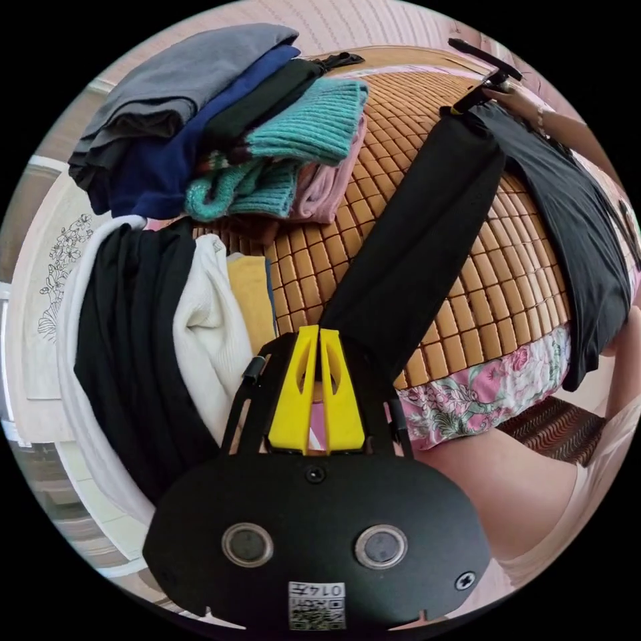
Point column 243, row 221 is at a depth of 23.3 centimeters.
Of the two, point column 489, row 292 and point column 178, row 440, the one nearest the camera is point column 178, row 440.
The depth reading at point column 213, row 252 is 15.4 centimeters.
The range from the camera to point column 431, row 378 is 21.5 centimeters.
